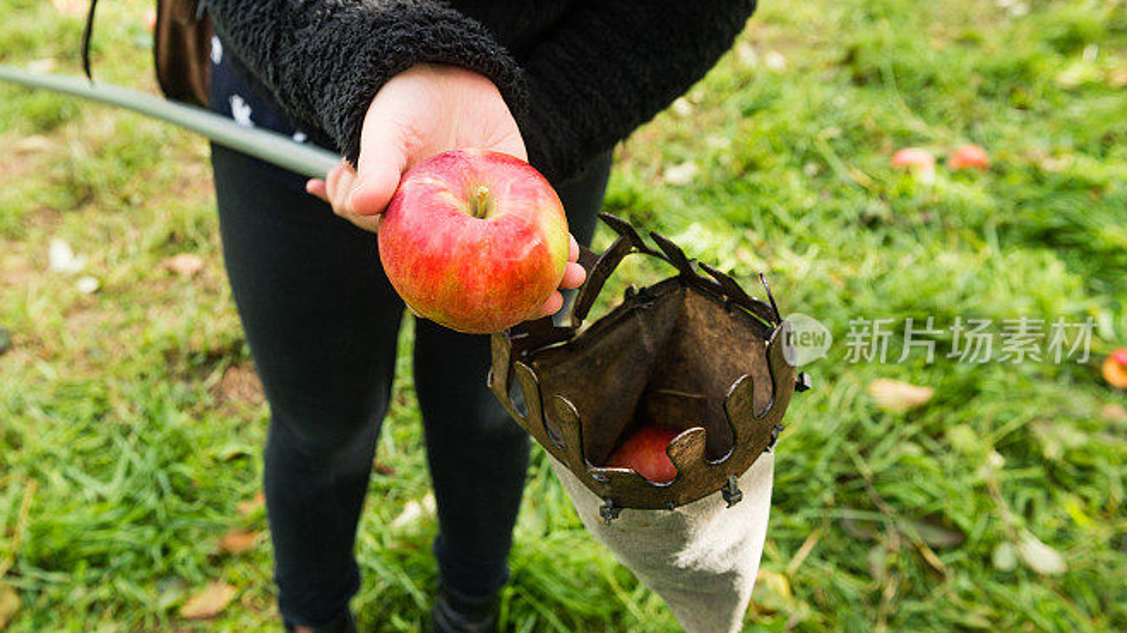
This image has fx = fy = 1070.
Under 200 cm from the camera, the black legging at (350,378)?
yes
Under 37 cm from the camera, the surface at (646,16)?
no
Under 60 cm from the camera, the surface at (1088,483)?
no
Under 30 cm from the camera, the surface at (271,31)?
no
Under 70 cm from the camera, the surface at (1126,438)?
no
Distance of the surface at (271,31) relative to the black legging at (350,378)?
About 292 mm, straight-line.
